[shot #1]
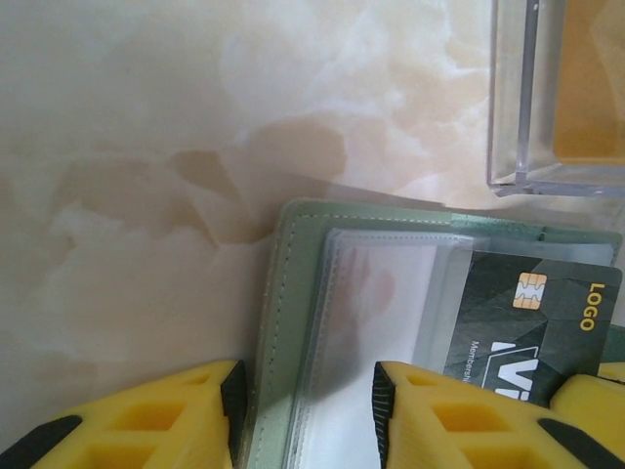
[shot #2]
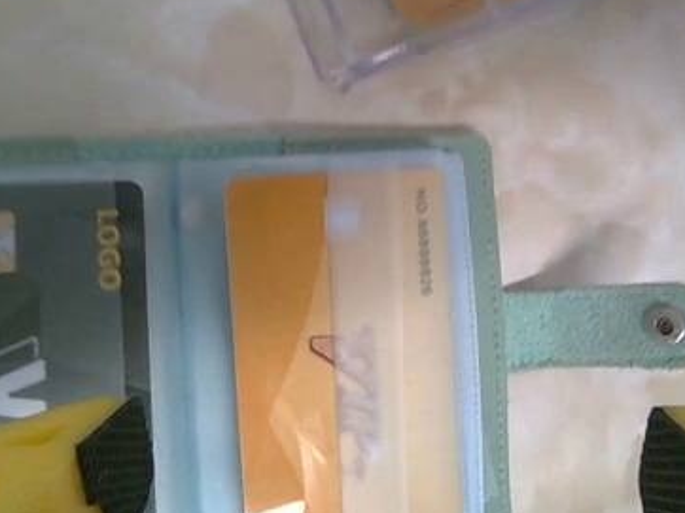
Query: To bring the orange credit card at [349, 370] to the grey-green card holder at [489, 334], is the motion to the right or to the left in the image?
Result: right
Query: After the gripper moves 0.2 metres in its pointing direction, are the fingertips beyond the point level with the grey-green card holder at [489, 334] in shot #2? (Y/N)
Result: Y
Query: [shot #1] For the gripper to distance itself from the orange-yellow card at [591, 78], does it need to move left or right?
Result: left
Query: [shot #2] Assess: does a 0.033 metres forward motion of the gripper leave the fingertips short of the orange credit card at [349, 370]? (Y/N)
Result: Y
